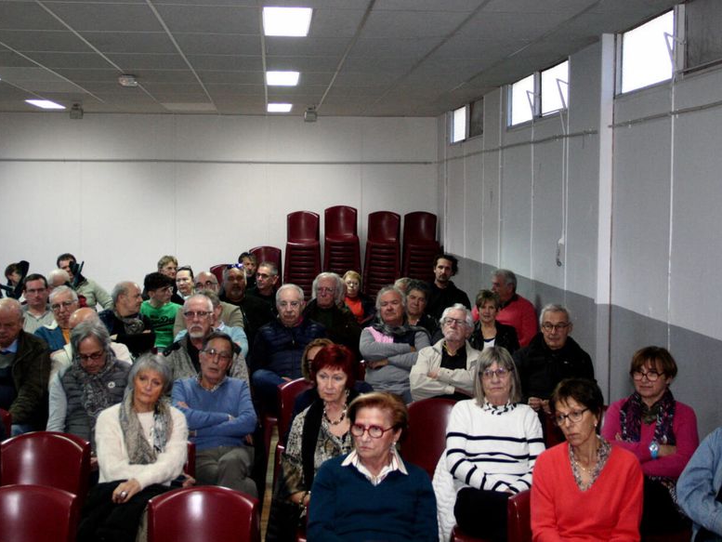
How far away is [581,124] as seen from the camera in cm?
747

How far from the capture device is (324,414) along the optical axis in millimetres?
4333

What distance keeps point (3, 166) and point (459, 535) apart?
1124cm

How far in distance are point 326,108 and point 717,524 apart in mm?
9652

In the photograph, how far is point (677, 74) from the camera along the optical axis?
581cm

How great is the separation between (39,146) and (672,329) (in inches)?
409

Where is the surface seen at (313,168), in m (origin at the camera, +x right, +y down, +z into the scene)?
(-0.71, -1.54, 14.01)

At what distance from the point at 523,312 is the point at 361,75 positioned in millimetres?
2882

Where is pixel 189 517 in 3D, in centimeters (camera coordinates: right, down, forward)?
(-66, 94, 356)

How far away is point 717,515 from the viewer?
12.5 feet

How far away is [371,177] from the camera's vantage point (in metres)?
14.1

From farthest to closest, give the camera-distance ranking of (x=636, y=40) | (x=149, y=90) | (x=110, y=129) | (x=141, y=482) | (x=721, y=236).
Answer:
(x=110, y=129) → (x=149, y=90) → (x=636, y=40) → (x=721, y=236) → (x=141, y=482)

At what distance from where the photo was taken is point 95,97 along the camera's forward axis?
37.3 ft

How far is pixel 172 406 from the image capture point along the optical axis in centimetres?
470

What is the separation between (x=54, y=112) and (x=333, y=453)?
35.0ft

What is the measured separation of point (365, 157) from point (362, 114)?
0.69 meters

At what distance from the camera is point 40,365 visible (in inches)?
216

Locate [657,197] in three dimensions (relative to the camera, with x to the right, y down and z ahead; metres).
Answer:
(1.95, -0.48, 6.13)

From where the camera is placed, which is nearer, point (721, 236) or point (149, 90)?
point (721, 236)

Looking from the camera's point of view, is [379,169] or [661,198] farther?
[379,169]

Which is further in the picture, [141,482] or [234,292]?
[234,292]

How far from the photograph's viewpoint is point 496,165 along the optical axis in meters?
10.2

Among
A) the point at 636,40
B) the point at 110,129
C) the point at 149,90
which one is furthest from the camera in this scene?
the point at 110,129
